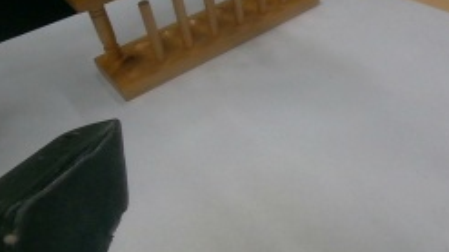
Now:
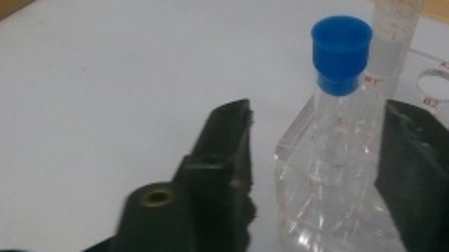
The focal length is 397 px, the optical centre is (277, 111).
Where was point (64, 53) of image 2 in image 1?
[313, 63]
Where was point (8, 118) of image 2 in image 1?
[279, 102]
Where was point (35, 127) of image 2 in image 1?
[300, 112]
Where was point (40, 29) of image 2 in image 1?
[292, 44]
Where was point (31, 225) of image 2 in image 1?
[309, 177]
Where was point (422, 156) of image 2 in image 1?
on the gripper
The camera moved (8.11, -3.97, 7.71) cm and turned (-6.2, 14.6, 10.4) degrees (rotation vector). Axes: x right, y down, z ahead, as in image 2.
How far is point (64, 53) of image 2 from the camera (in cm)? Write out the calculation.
Match in image 1: (313, 63)
Lens distortion: small
Without the rotation = (313, 63) rotated by (6.2, -14.6, -10.4) degrees = (198, 21)
Disparity in x = 198 − 64 = 134 px
Pixels from centre = 198 − 277 = -79 px
Depth = (focal length × move right − pixels from centre × move ahead) / disparity = (397 × 8.11 − (-79) × 7.71) / 134 = (3219.67 − (-609.09)) / 134 = 3828.76 / 134 = 28.6 cm
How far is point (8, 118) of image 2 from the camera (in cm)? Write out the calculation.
Match in image 1: (279, 102)
Lens distortion: small
Without the rotation = (279, 102) rotated by (6.2, -14.6, -10.4) degrees = (170, 67)
Disparity in x = 170 − 8 = 162 px
Pixels from centre = 170 − 277 = -107 px
Depth = (focal length × move right − pixels from centre × move ahead) / disparity = (397 × 8.11 − (-107) × 7.71) / 162 = (3219.67 − (-824.97)) / 162 = 4044.64 / 162 = 25.0 cm
